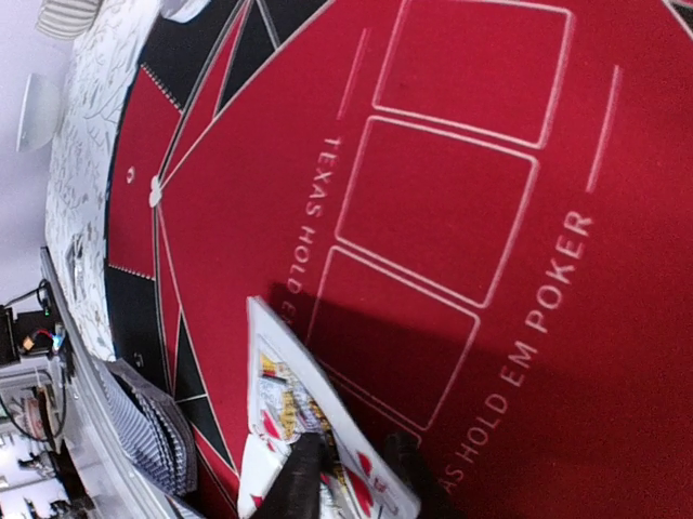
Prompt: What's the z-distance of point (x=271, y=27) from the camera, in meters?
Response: 0.116

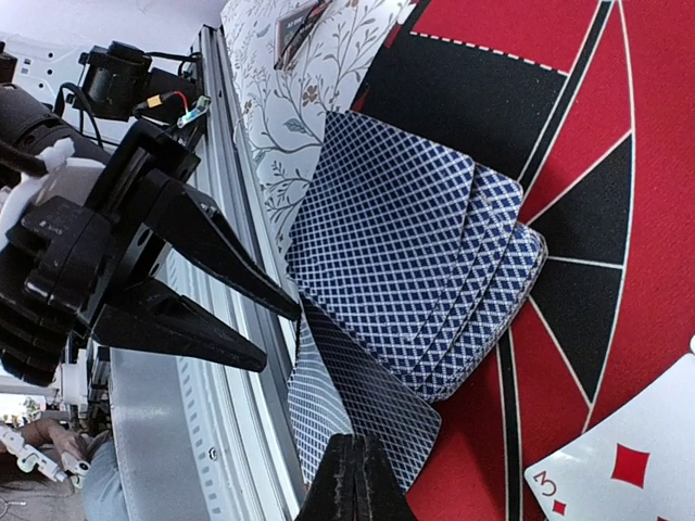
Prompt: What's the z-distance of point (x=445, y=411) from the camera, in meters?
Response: 0.118

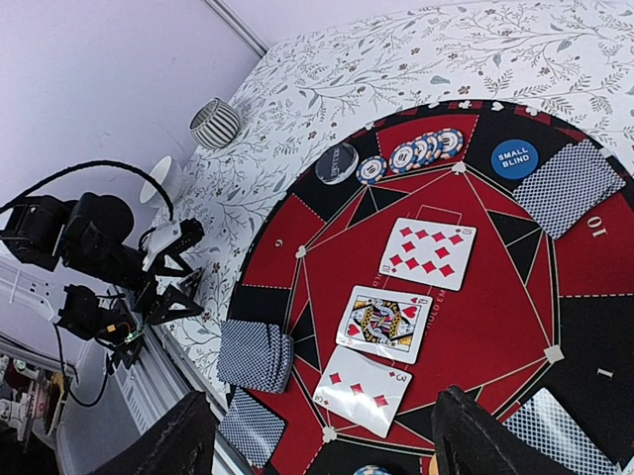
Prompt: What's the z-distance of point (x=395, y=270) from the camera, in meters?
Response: 0.314

